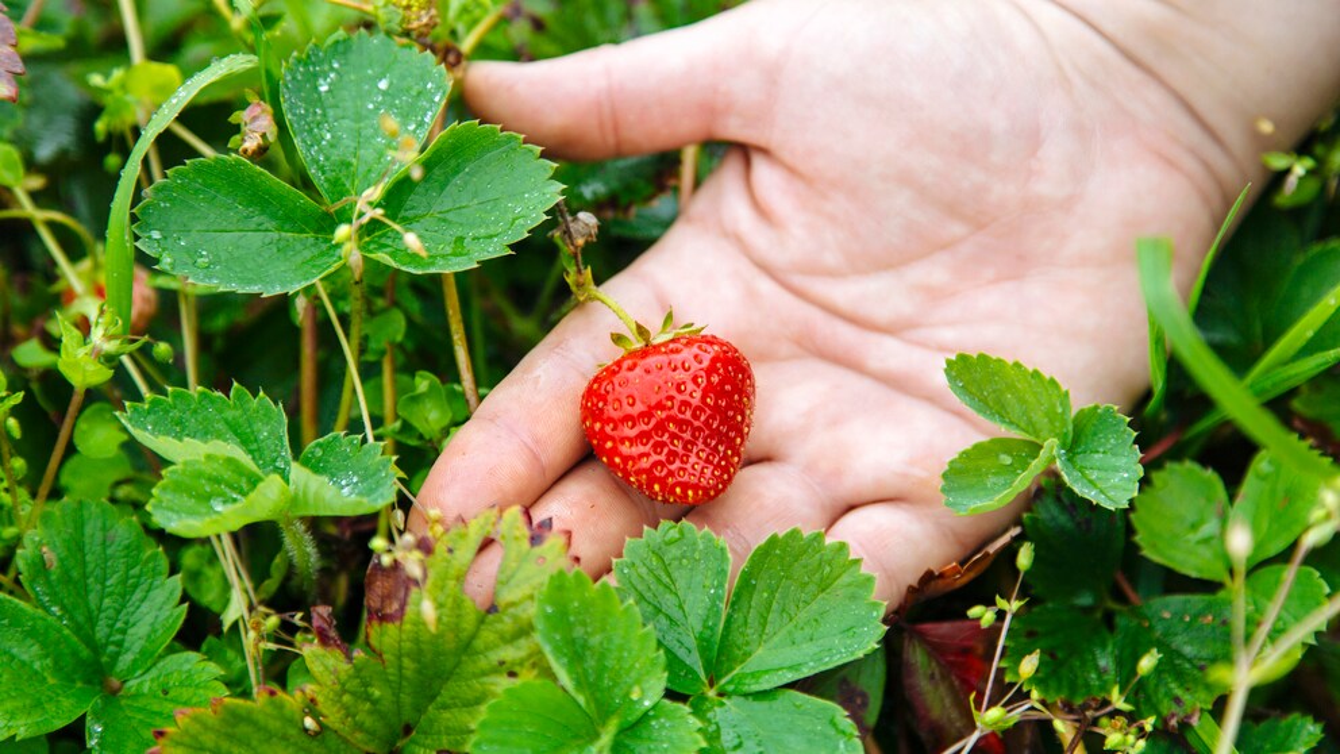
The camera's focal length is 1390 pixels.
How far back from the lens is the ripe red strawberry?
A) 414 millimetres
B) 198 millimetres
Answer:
B)
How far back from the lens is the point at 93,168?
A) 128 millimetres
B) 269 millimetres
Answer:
B)
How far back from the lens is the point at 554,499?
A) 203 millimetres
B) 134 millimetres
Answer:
A)
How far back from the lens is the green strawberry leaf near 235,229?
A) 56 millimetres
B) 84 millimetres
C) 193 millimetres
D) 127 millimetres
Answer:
C)
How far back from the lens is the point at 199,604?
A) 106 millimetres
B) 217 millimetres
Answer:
B)
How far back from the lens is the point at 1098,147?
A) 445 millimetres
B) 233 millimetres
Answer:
B)
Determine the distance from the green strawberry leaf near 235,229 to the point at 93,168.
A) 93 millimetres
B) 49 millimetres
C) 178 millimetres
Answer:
A)
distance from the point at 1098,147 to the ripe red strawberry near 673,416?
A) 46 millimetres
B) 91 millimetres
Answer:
B)
